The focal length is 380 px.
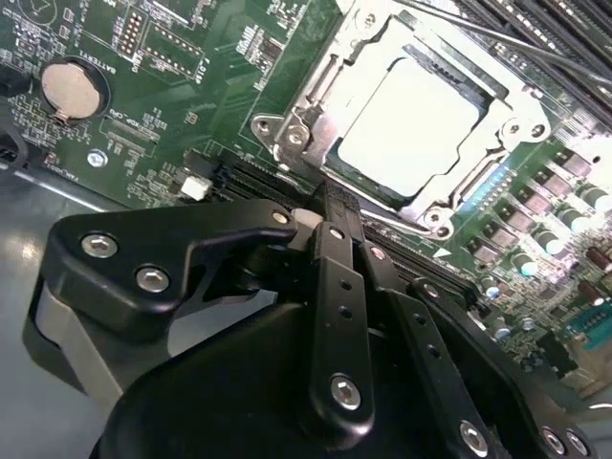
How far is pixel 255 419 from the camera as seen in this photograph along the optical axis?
0.200ft

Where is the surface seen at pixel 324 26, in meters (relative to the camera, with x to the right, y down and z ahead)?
(0.007, -0.070, 0.132)

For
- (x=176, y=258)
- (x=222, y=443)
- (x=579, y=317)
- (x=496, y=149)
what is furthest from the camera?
(x=579, y=317)

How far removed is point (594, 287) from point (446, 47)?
149mm

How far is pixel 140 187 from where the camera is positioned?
164 mm

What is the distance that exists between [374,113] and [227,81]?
0.056 m

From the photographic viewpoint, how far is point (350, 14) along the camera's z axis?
4.95 inches

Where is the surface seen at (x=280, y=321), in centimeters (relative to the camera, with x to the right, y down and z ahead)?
(-0.5, 2.1, 8.4)

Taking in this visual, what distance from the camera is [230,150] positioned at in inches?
6.14

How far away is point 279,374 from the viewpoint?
7.1 cm

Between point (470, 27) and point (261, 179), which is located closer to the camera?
point (470, 27)

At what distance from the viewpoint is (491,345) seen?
0.107 meters

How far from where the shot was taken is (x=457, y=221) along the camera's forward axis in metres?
0.175

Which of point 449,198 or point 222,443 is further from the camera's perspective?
point 449,198

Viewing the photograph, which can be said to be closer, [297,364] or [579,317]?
[297,364]

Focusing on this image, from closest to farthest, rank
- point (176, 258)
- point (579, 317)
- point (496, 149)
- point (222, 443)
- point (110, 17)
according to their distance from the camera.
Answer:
point (222, 443), point (176, 258), point (110, 17), point (496, 149), point (579, 317)

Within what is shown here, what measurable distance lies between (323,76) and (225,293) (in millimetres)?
83

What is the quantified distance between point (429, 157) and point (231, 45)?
0.086 m

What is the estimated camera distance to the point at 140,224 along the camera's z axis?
0.084 metres

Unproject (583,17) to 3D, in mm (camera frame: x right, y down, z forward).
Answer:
(97, -72, 130)

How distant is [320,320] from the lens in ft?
0.259

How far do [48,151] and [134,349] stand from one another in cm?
12.5

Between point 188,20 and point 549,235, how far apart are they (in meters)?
0.177
